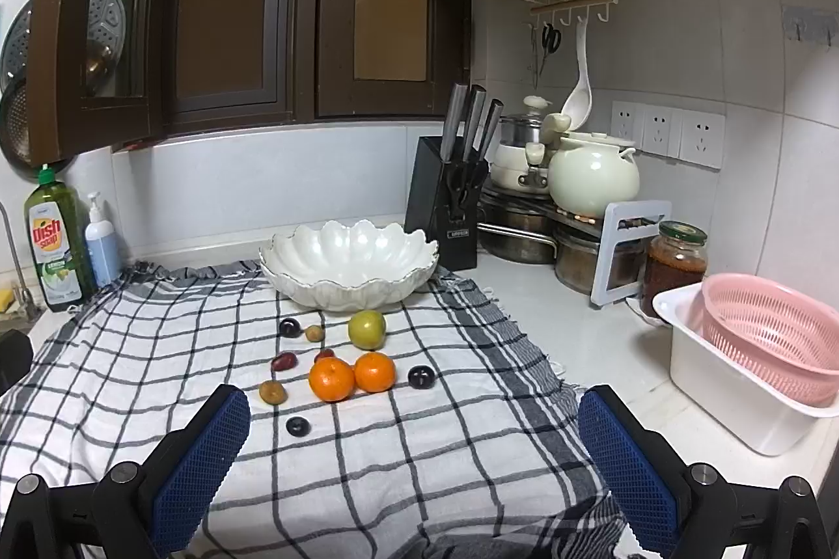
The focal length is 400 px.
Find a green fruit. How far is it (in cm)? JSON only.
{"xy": [367, 330], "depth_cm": 46.8}
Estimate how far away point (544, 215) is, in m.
0.713
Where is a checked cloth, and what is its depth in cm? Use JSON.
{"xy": [376, 458], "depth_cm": 32.4}
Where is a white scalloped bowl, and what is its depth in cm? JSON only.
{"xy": [349, 269], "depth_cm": 69.9}
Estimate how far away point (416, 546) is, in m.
0.249
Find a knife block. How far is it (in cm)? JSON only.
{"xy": [446, 204], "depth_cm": 67.7}
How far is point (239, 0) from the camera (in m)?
0.669
